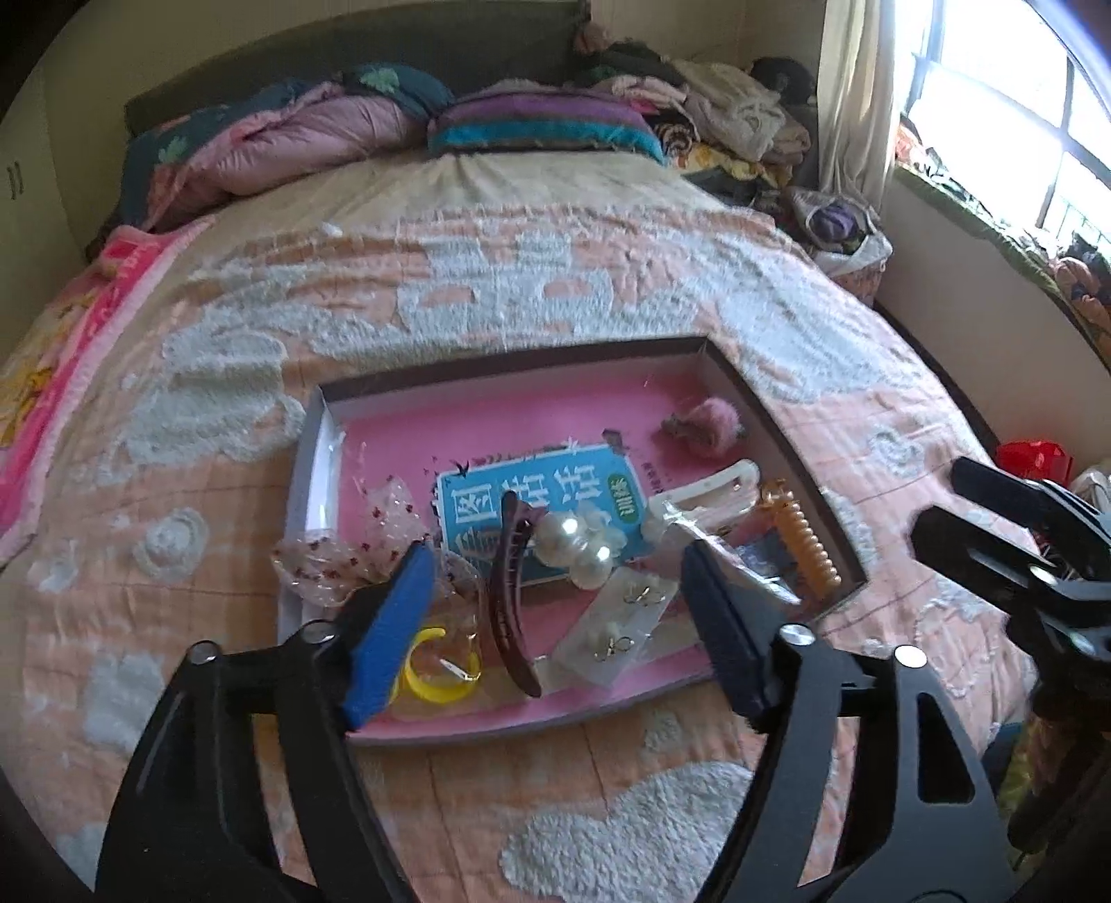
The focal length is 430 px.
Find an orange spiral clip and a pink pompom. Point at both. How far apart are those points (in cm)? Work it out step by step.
Orange spiral clip: at (819, 572), depth ~ 19.7 cm
Pink pompom: at (712, 428), depth ~ 26.2 cm
Difference in the image plane ~ 9.3 cm
Depth difference = 26.2 - 19.7 = 6.5 cm
Distance = sqrt(difference in the image plane**2 + depth difference**2) = sqrt(9.3**2 + 6.5**2) = 11.3 cm
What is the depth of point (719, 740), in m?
0.168
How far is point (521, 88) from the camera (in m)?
0.904
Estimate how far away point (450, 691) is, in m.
0.165
